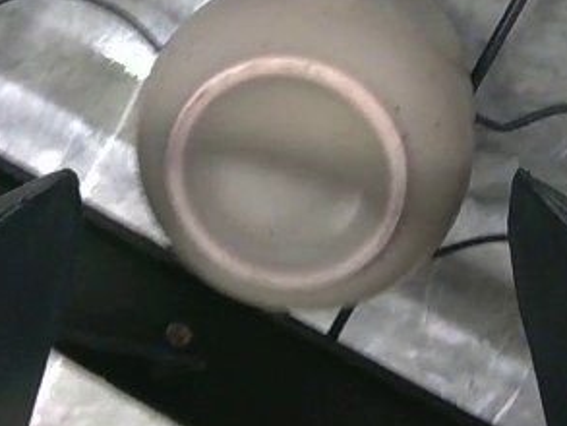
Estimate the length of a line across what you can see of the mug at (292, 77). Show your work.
Actual size ≈ 5.6 cm
Edges: (203, 6), (457, 209)
Size in pixels = √((457 - 203)² + (209 - 6)²) = 325 px
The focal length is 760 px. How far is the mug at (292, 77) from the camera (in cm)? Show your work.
Distance = focal length · actual size / size in pixels = 760 · 5.6 / 325 = 13.1 cm
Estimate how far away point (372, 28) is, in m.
0.122
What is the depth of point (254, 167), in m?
0.125
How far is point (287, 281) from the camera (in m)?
0.129
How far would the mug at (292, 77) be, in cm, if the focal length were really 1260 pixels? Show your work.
Distance = focal length · actual size / size in pixels = 1260 · 5.6 / 325 = 21.7 cm
